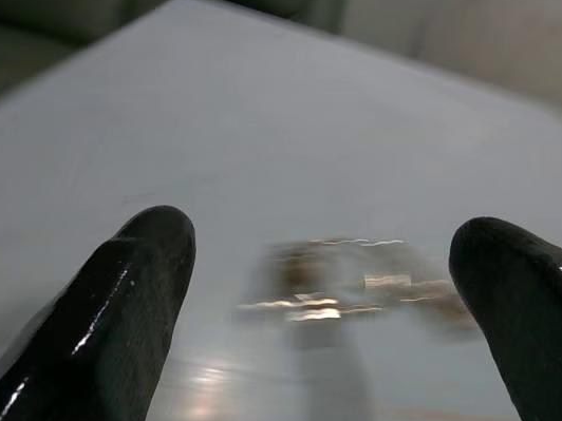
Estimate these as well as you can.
<question>Kindly provide the distance between the surface at (133, 393) and the surface at (202, 378). Use a full sentence.</question>
<answer>A straight line from the surface at (133, 393) to the surface at (202, 378) would be 8.1 cm long.</answer>
<question>Which is closer to where the photo was taken from, the surface at (202, 378) or the surface at (133, 393)? Use a full sentence.</question>
<answer>In this photo, of the surface at (202, 378) and the surface at (133, 393), the one closer to the camera is the surface at (133, 393).</answer>
<question>depth check: the surface at (208, 400) vs the surface at (167, 301), which is farther
Use a full sentence.</question>
<answer>Looking at the surface at (208, 400) and the surface at (167, 301), the one further back is the surface at (208, 400).</answer>
